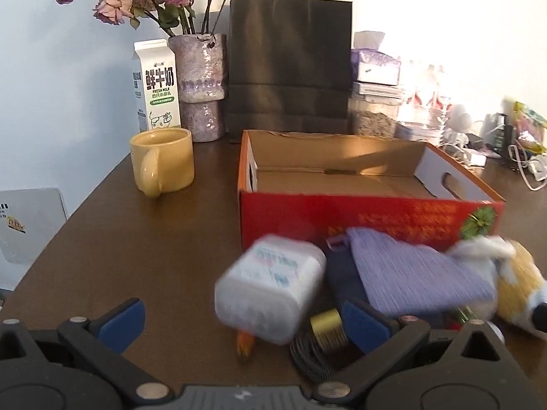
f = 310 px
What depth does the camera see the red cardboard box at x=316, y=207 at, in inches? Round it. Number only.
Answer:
12
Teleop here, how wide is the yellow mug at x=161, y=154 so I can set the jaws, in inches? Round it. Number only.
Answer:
4
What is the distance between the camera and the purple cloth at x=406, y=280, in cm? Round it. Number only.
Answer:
20
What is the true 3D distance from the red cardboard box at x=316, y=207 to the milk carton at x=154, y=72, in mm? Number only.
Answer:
434
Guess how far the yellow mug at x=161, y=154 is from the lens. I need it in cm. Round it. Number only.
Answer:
41
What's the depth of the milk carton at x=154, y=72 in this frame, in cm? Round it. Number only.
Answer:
53
